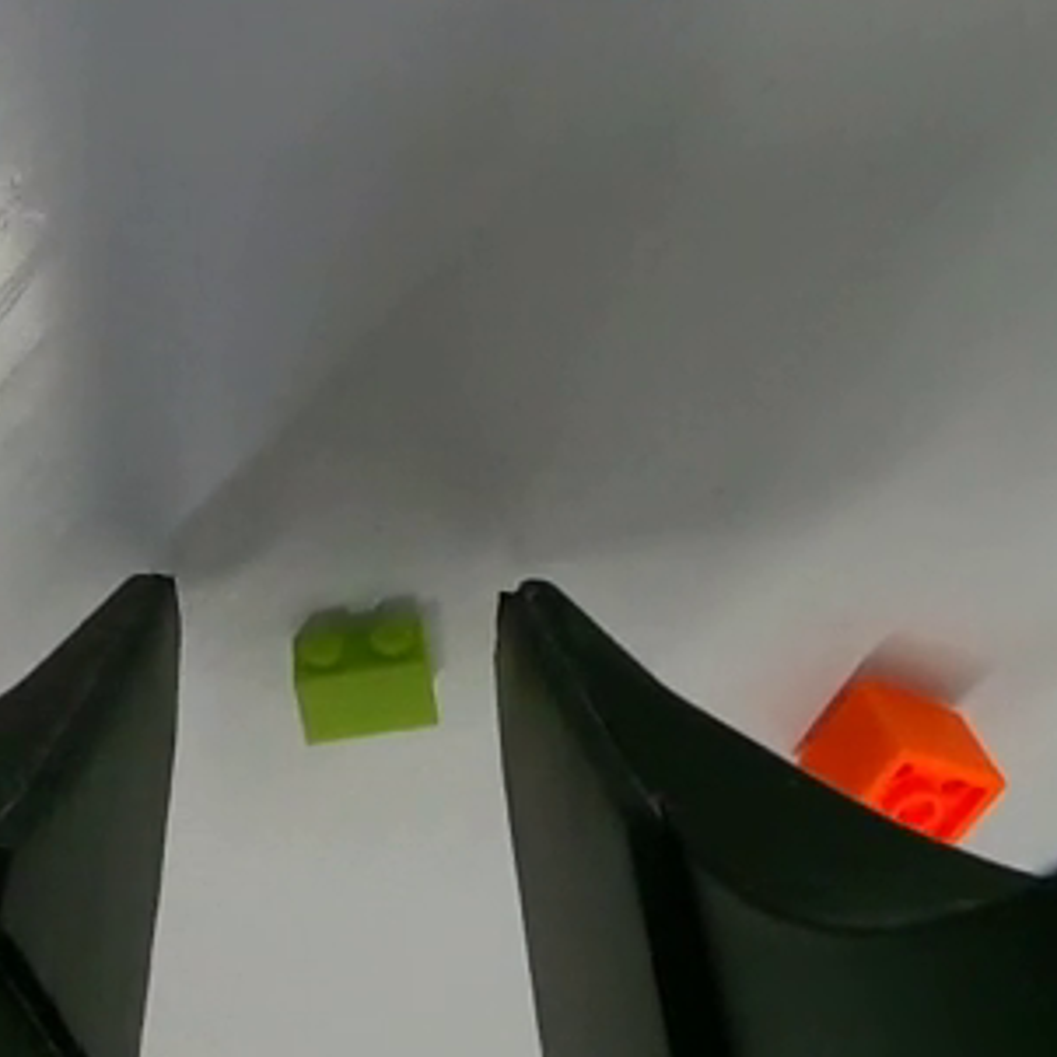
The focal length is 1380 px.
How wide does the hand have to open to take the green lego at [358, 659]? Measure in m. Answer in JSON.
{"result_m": 0.016}
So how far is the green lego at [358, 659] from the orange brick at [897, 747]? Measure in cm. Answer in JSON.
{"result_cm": 6.4}
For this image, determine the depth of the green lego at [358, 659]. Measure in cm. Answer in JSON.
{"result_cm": 15.7}
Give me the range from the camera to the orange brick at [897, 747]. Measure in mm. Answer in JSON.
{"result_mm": 161}
